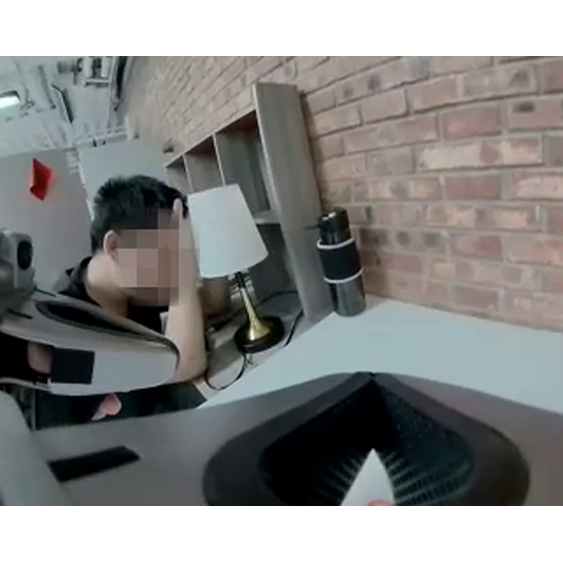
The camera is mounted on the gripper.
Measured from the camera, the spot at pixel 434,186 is 41.9 centimeters away.
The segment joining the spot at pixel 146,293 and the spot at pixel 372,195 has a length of 57.8 centimeters.
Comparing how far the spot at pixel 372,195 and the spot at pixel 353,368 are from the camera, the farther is the spot at pixel 372,195.
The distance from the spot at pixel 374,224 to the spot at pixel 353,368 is 32.5 centimeters.
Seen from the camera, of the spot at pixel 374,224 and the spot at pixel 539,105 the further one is the spot at pixel 374,224.
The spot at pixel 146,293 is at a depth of 65.2 centimeters.
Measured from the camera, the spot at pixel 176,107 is 131.6 centimeters away.
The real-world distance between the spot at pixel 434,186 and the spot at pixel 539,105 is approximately 23.6 centimeters.
